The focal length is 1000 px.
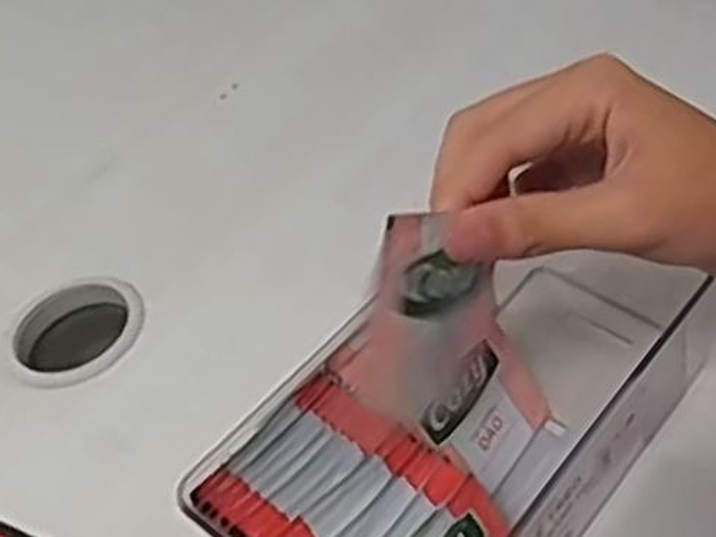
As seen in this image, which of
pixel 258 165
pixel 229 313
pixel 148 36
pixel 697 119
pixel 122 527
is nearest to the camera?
pixel 697 119

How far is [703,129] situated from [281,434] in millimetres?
197

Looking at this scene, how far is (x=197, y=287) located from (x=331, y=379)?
0.177m

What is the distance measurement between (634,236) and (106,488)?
291mm

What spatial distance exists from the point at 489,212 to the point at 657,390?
0.153m

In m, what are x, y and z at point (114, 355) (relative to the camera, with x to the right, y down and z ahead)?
(-0.117, 0.043, 0.552)

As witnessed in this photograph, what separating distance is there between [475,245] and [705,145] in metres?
0.084

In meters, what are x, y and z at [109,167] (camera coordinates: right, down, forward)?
(-0.142, -0.061, 0.643)

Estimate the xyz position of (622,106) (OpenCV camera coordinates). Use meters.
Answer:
(0.086, -0.053, 0.320)

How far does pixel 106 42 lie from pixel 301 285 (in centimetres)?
27.6

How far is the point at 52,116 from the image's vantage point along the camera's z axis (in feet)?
2.270

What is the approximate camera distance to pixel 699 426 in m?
0.440

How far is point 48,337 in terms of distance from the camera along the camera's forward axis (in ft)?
1.847

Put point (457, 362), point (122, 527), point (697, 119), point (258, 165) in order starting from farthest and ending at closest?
1. point (258, 165)
2. point (122, 527)
3. point (457, 362)
4. point (697, 119)

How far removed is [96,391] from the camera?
0.538m

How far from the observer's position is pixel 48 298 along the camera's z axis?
1.877 ft

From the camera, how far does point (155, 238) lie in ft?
1.961

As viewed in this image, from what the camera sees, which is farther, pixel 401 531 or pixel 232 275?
pixel 232 275

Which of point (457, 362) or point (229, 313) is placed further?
point (229, 313)

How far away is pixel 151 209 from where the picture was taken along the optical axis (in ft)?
2.005

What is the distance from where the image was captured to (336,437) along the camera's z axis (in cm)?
39.7

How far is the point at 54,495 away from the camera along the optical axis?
19.79 inches

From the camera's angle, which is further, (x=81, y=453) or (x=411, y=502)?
(x=81, y=453)
